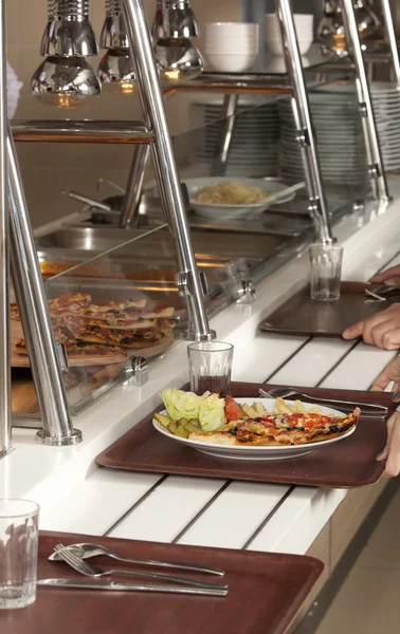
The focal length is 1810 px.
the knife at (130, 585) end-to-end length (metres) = 0.21
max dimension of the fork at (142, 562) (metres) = 0.20
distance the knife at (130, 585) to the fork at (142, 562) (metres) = 0.05
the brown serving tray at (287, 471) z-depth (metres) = 2.32
